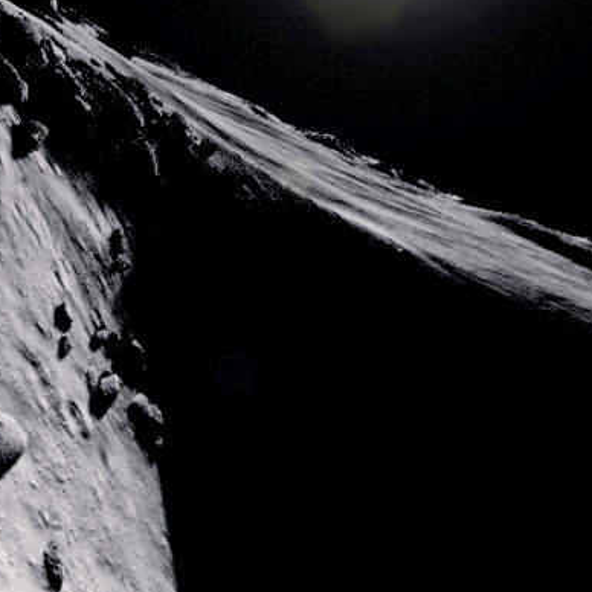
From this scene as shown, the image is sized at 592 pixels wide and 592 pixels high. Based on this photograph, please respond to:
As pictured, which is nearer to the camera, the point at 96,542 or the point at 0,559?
the point at 0,559

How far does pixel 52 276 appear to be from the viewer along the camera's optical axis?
13433mm

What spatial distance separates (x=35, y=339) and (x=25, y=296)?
1.14 m

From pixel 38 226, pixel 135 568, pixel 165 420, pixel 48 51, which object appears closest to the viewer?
pixel 135 568

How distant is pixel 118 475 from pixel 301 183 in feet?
218

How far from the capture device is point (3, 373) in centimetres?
1015

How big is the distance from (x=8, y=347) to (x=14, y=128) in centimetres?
780

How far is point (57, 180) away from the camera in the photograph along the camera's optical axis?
15584 millimetres

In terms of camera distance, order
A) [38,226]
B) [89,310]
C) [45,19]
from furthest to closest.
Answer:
[45,19]
[89,310]
[38,226]

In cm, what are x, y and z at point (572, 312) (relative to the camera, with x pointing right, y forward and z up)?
(3553, 6534, -165)

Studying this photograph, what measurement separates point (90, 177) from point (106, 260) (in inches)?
145

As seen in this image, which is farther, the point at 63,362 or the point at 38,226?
the point at 38,226

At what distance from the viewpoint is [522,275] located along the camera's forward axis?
76322 millimetres

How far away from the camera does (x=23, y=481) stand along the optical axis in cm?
958

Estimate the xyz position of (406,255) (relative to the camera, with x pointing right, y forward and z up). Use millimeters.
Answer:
(10900, 49050, 4291)

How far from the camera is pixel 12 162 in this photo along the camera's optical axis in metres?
13.6

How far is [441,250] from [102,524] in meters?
63.0

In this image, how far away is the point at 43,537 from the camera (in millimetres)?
9559

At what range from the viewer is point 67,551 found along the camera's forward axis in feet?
33.1

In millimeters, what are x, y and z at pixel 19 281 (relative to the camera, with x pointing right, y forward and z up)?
(-6938, 11852, 412)

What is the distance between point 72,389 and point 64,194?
693cm

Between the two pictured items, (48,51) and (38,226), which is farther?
(48,51)

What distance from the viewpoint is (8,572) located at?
8447 millimetres
